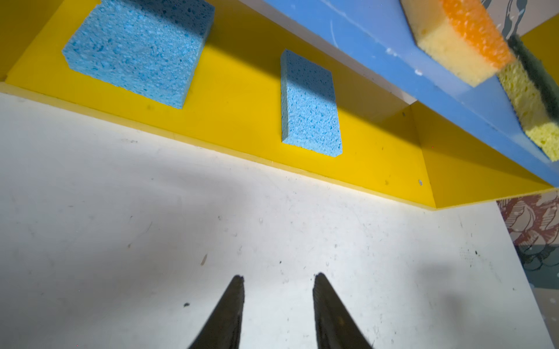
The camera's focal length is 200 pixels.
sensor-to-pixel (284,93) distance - 23 centimetres
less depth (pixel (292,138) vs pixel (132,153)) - pixel (132,153)
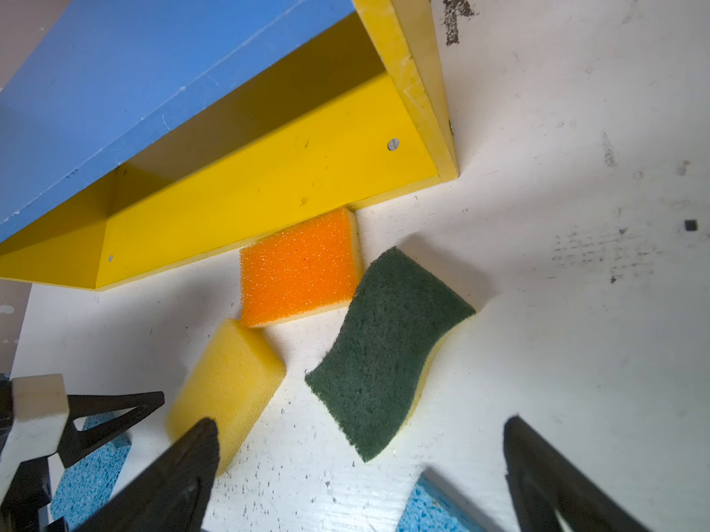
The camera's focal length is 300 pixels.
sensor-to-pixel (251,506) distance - 24 centimetres
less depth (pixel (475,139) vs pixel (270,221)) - pixel (475,139)
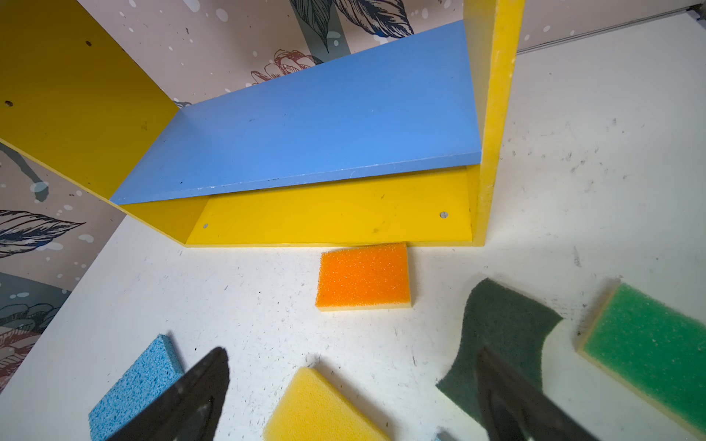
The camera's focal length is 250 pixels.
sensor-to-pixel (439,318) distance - 27 centimetres
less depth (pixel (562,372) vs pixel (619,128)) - pixel (562,372)
